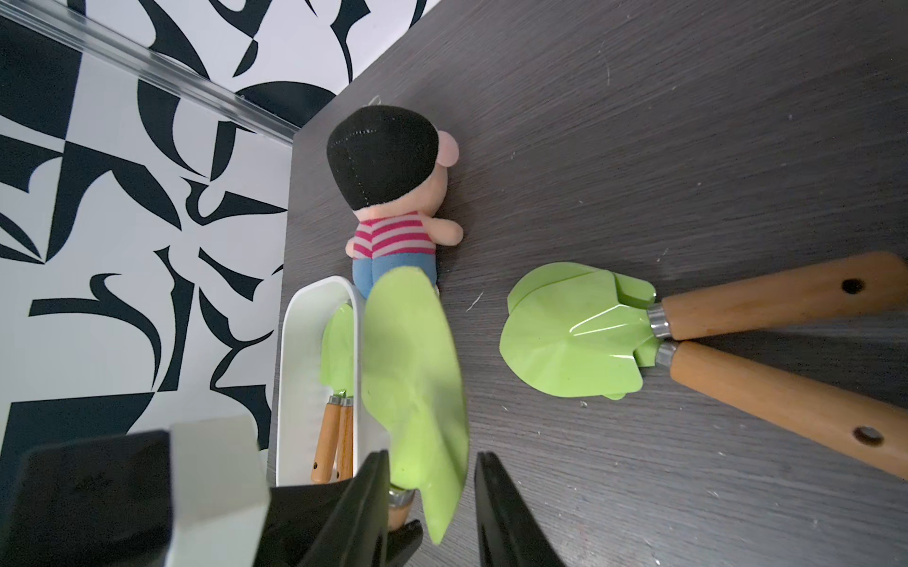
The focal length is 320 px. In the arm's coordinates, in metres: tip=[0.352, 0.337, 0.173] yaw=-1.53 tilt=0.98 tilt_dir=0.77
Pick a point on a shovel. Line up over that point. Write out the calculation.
Shovel: at (575, 335)
Spot straight below the gripper: (613, 410)
Error right in the image ≈ -0.014 m
Error up in the image ≈ 0.044 m
Image right, in the arm's axes = (cos(yaw), sin(yaw)) = (cos(-1.53), sin(-1.53)) = (0.041, -0.999)
Image up, in the arm's axes = (-sin(yaw), cos(yaw)) = (0.999, 0.041)
Move = error right × image right + error up × image up = -0.014 × (0.041, -0.999) + 0.044 × (0.999, 0.041) = (0.043, 0.016) m
Goal = tip + move = (0.352, 0.337) + (0.043, 0.016) = (0.395, 0.353) m
Distance to move = √(0.043² + 0.016²) = 0.046 m
Already lined up (within 0.02 m)? 0.046 ≥ 0.02, so no
